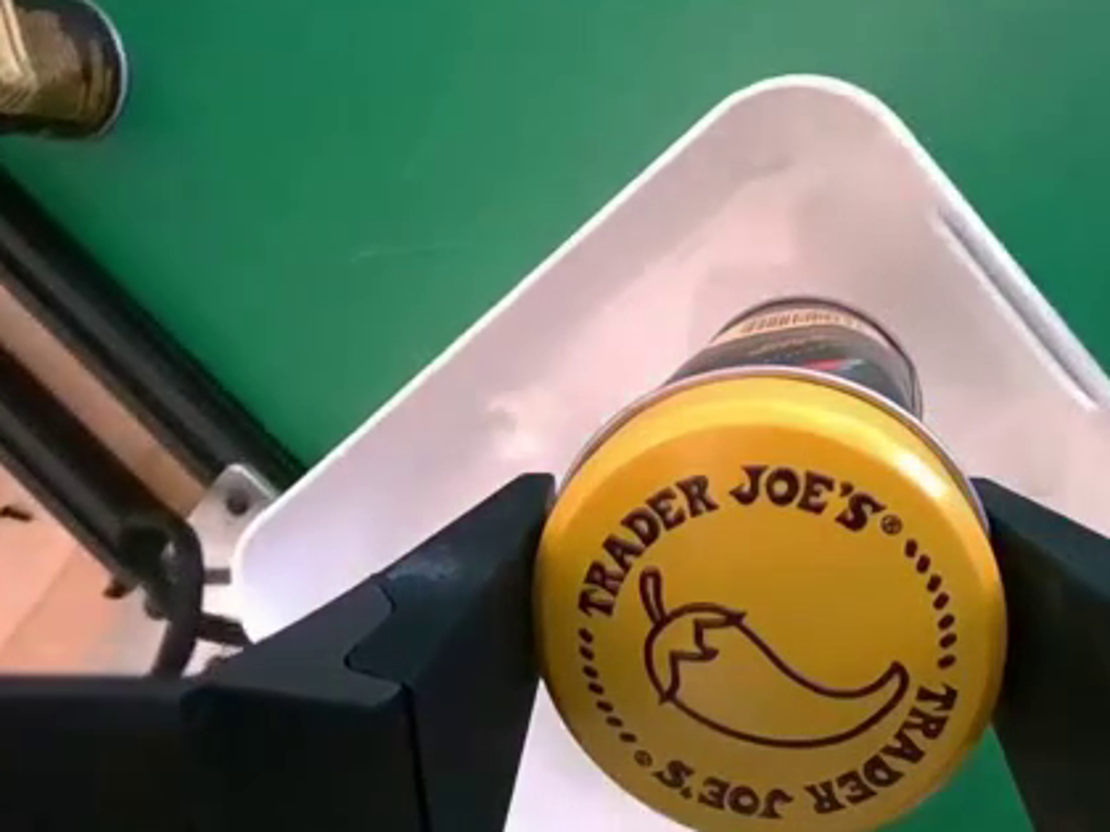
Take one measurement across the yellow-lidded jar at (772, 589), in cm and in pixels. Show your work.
Physical size ≈ 4.5 cm
Opposite edges: (555, 698), (968, 491)
Size in the image = √((968 - 555)² + (698 - 491)²) = 462 px
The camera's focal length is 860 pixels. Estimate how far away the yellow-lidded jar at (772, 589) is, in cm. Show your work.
Depth = focal length × physical size / size in the image = 860 × 4.5 / 462 = 8.4 cm
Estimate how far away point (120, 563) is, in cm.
29.3
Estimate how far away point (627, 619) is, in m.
0.08
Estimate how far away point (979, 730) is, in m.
0.08
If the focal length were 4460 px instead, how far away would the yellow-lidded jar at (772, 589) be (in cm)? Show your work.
Depth = focal length × physical size / size in the image = 4460 × 4.5 / 462 = 43.4 cm
